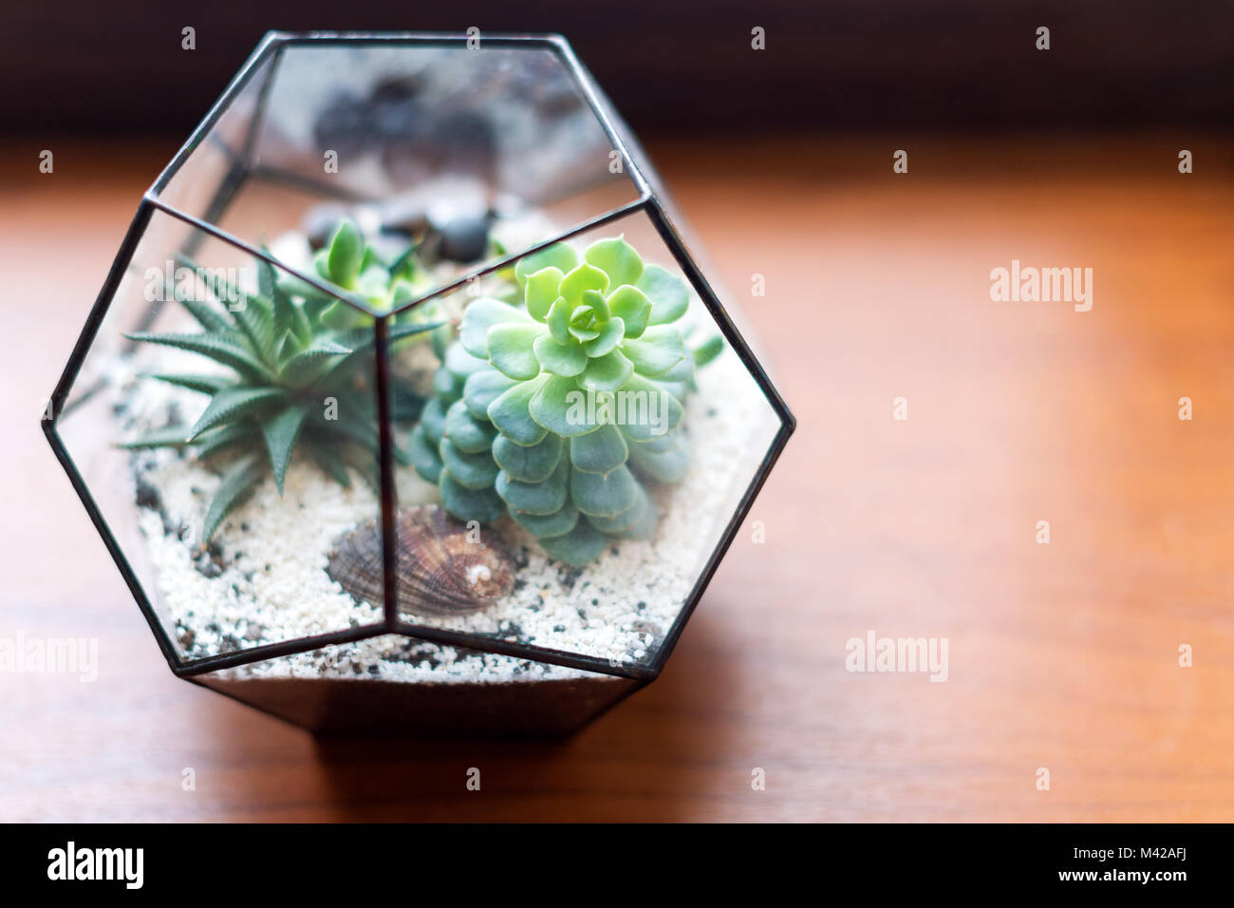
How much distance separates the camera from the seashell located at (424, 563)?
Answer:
Approx. 30.4 centimeters.
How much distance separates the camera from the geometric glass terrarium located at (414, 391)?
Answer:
Approx. 33.4 centimeters.
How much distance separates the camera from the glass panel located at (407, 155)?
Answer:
Approx. 40.3 centimeters.
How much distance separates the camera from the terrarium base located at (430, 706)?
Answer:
Approx. 33.2 centimeters.
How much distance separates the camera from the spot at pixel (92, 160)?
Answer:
Approx. 45.5 centimeters.
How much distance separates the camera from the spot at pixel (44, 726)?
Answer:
Approx. 35.8 centimeters.
